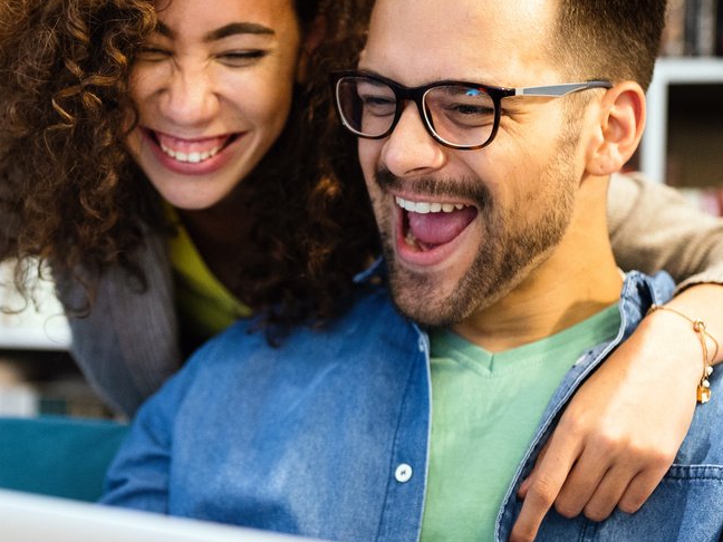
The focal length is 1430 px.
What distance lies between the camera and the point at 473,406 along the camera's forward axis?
4.07 ft

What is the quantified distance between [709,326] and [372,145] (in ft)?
1.05

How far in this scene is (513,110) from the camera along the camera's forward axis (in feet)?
3.97

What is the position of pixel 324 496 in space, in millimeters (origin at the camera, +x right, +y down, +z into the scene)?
(-32, 194, 1221)

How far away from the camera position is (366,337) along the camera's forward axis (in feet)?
4.38

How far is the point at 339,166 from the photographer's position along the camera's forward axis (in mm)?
1417

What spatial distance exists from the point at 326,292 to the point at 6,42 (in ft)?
1.29

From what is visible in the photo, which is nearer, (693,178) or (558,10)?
(558,10)

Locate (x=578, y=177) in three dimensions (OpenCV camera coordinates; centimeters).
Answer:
(19, -8, 126)

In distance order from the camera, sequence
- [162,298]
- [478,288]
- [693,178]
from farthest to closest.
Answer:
1. [693,178]
2. [162,298]
3. [478,288]

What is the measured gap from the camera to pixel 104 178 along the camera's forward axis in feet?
4.48

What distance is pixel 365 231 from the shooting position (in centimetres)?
144

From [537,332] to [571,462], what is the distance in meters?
0.21

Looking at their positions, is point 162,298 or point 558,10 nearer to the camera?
point 558,10

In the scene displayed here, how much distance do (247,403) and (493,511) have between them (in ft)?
0.88

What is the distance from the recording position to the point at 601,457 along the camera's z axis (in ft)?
3.58

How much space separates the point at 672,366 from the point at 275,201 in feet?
1.54

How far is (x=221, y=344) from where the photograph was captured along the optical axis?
141 cm

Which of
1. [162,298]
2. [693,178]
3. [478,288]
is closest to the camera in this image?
[478,288]

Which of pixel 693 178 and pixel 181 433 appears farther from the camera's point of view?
pixel 693 178

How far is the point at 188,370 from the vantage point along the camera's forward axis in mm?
1406

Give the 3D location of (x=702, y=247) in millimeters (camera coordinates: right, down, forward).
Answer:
(354, -24, 1542)

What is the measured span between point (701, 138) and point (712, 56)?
34 cm
